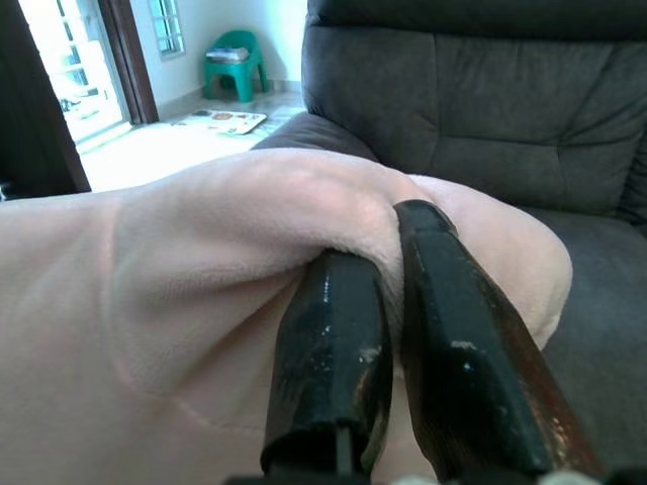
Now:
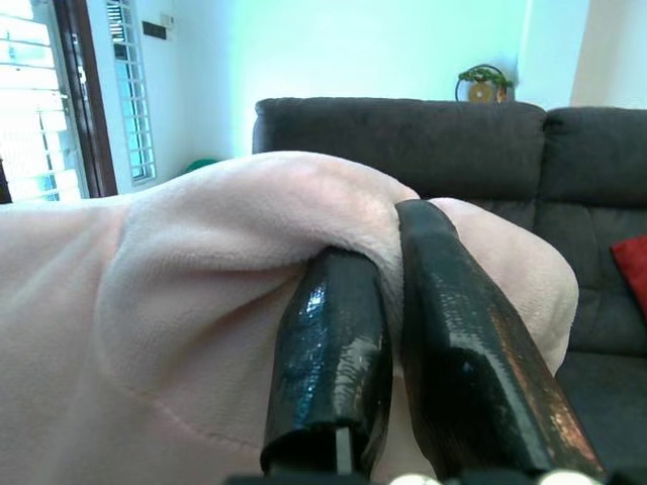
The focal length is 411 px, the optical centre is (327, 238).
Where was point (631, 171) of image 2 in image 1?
out of view
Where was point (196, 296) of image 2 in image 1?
moved
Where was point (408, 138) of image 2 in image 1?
out of view
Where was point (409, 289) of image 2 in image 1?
on the gripper
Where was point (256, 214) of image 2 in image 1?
moved
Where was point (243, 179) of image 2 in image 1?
moved
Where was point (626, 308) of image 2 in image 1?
out of view
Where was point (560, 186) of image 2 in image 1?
out of view
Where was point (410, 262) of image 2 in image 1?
on the gripper
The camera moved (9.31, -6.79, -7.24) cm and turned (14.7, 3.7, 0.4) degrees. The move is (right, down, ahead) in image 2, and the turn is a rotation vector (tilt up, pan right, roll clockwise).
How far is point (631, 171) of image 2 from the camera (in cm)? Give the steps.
Same point in image 1: out of view, so can't triangulate
Depth ≈ 84.7 cm
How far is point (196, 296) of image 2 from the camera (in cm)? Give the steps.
Same point in image 1: it moved, so can't triangulate
Depth ≈ 8.0 cm
